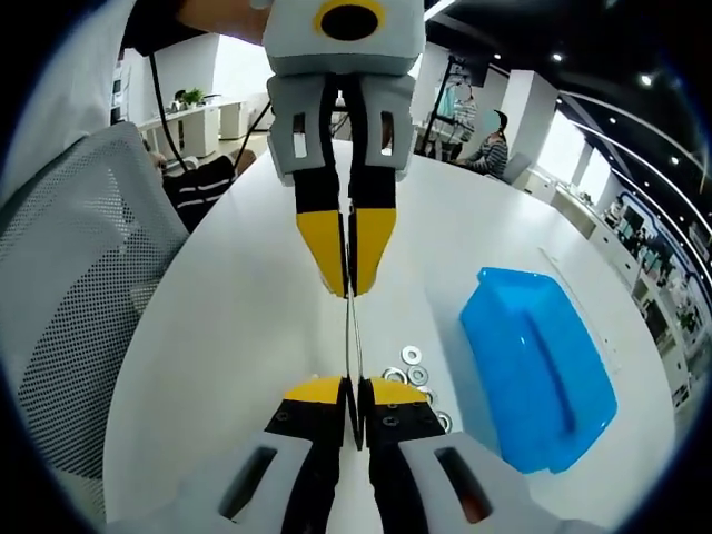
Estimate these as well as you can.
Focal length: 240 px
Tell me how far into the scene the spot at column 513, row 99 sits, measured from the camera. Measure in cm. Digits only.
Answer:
259.7
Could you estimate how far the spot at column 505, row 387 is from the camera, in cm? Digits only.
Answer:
12.6
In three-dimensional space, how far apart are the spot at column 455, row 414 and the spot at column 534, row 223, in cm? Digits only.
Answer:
57.6
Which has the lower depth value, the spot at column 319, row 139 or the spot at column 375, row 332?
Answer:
spot at column 319, row 139
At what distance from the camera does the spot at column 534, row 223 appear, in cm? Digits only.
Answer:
48.1
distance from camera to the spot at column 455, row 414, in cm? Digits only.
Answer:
13.0
